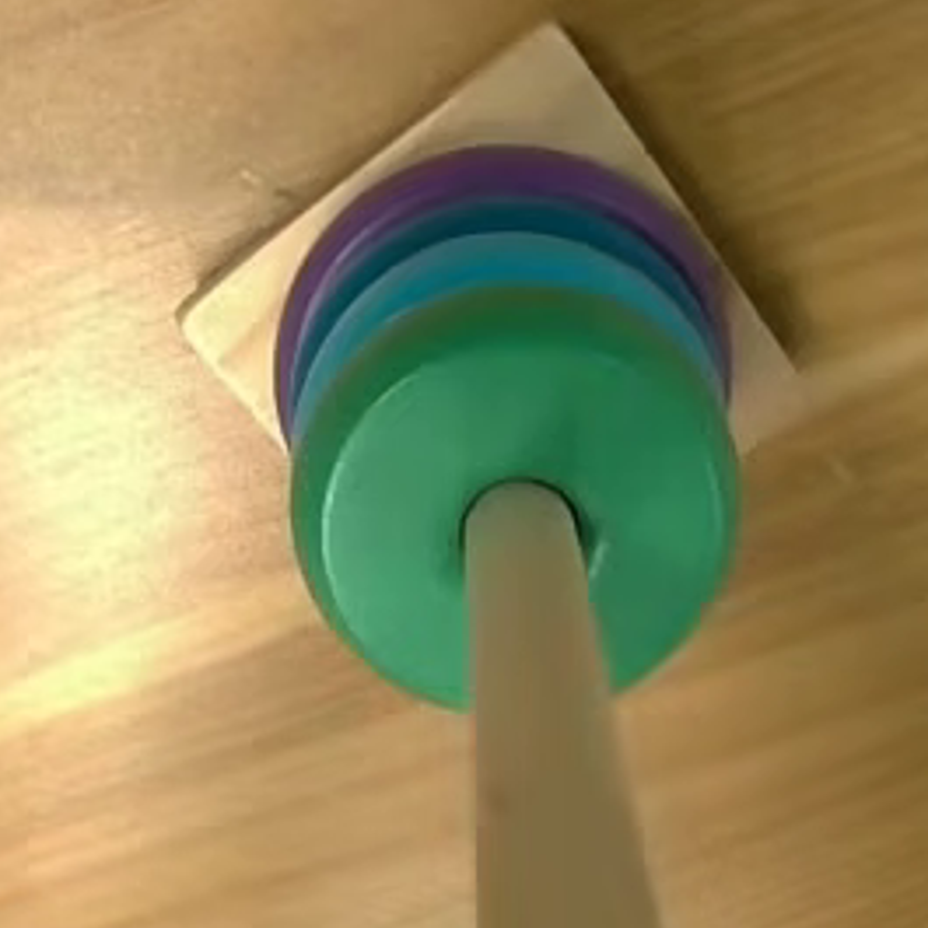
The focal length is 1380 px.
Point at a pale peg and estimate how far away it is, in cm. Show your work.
Pixel: (572, 828)
Endpoints: (474, 800), (632, 795)
Size in pixels = √((632 - 474)² + (800 - 795)²) = 158 px
Physical size ≈ 1.3 cm
Depth = focal length · physical size / size in pixels = 1380 · 1.3 / 158 = 11.4 cm
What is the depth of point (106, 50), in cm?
24.1
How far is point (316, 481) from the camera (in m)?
0.174
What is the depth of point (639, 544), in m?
0.181
